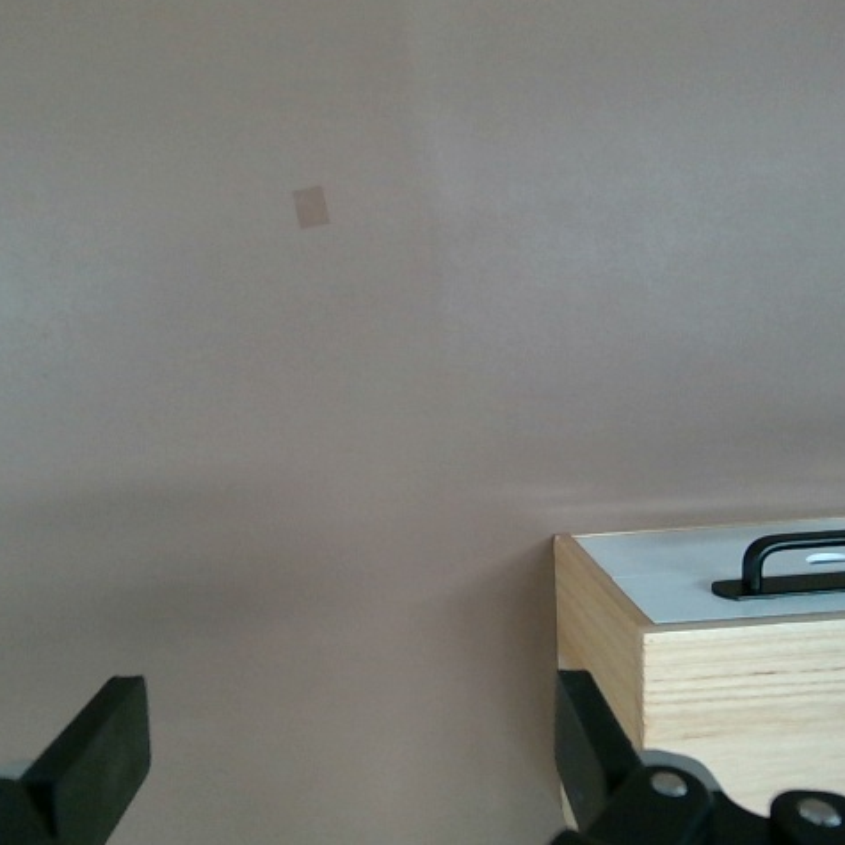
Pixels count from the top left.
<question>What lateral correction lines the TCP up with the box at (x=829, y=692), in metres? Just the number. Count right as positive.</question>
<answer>0.249</answer>
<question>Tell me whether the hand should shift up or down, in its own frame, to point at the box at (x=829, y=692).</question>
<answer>down</answer>
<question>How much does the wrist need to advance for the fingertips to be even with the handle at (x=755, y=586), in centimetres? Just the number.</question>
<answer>25.0</answer>
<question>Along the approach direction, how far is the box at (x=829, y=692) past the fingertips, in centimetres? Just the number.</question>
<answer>20.7</answer>
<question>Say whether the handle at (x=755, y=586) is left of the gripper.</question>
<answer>no</answer>
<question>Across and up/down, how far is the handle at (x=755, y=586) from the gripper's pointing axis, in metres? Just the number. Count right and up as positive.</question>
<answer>0.228, -0.058</answer>
